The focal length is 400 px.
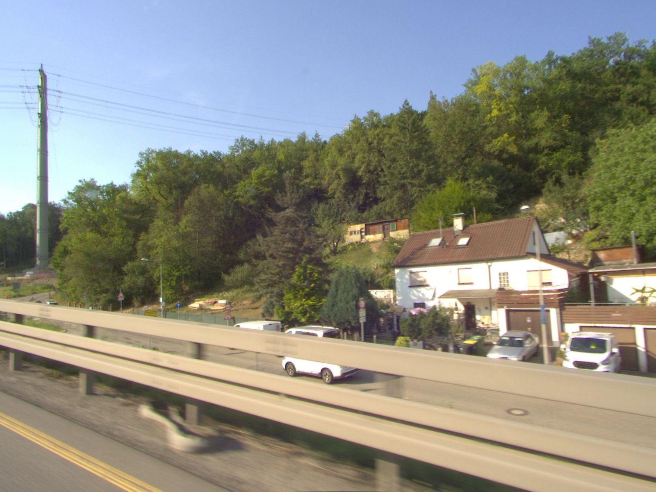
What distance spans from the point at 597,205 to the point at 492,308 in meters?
15.2

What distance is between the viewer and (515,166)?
58559mm

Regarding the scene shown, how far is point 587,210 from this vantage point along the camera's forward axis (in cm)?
3623

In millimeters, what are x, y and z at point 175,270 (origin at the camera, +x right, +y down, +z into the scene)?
(-21085, 3330, 56517)

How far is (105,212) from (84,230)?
502cm

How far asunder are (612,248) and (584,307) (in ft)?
32.6

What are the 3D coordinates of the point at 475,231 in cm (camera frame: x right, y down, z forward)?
(1204, -114, 3250)

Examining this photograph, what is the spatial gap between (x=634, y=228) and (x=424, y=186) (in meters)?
25.0

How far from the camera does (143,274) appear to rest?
59.3 meters

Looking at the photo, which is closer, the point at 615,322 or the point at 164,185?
the point at 615,322

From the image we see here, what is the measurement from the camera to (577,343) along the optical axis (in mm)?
19309

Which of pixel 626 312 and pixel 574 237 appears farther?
pixel 574 237

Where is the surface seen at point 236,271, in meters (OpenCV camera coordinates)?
(-12.61, 3.41, 55.96)

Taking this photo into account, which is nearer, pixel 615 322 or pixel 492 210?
pixel 615 322

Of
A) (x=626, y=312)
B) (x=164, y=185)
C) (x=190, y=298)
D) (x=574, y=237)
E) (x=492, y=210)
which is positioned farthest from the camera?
(x=164, y=185)

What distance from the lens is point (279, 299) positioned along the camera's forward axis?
29.9m

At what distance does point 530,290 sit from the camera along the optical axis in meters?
26.9

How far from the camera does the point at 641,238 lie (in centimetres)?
2904

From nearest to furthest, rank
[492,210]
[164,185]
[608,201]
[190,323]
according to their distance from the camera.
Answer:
[608,201] < [190,323] < [492,210] < [164,185]

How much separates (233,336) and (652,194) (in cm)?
3268

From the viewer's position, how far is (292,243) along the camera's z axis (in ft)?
107

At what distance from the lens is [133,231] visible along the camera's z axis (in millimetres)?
74814

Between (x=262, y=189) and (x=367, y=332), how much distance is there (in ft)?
156
